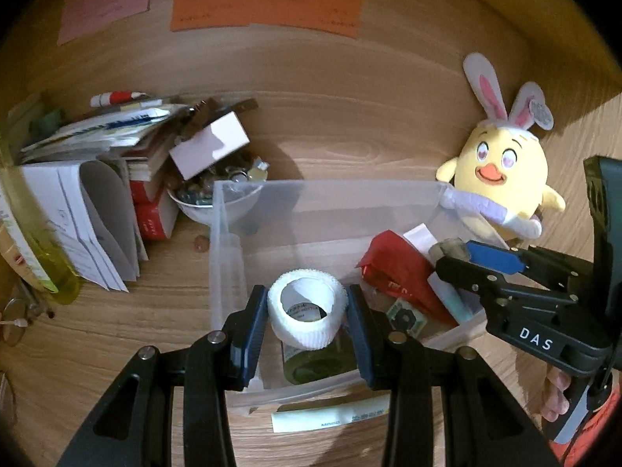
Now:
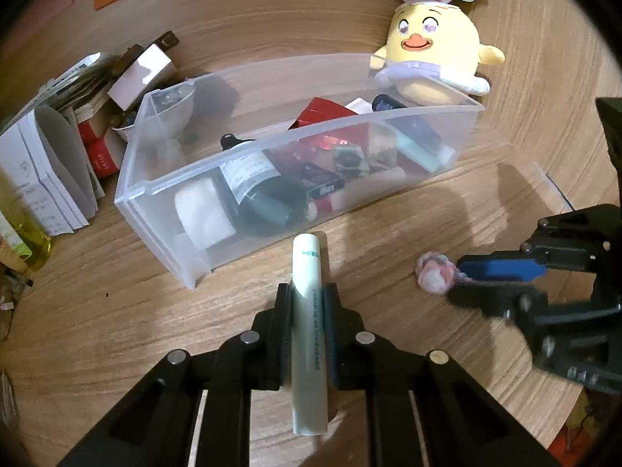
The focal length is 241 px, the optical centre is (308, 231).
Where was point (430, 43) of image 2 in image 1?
[504, 179]
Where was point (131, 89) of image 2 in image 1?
[198, 158]
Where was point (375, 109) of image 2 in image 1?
[438, 253]
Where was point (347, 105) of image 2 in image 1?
[409, 231]
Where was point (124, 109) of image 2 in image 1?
[186, 178]
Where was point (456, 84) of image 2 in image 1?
[513, 230]
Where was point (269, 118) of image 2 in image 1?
[335, 233]
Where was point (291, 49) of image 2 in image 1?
[368, 147]
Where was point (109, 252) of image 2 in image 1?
[152, 339]
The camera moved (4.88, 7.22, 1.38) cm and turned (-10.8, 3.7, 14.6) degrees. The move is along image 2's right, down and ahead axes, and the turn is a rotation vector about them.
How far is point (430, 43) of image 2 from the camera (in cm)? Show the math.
Match in image 1: (504, 179)
Lens distortion: too large to triangulate
Depth by eye ~ 20.7 cm
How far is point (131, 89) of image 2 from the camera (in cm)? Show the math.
Match in image 1: (198, 158)
Lens distortion: too large to triangulate
Depth by eye ~ 16.3 cm
